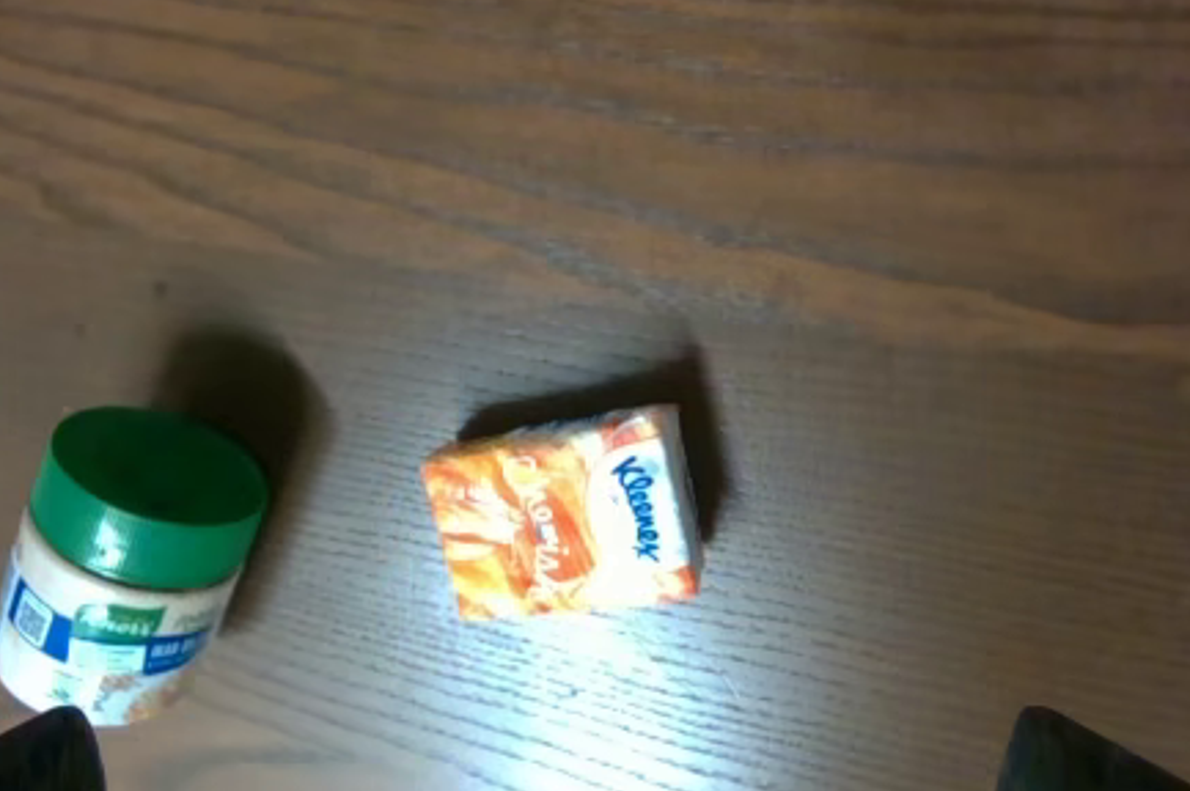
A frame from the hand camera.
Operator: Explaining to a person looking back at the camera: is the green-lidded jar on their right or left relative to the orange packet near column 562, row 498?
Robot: Right.
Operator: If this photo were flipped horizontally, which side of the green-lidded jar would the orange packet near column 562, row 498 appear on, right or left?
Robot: Left.
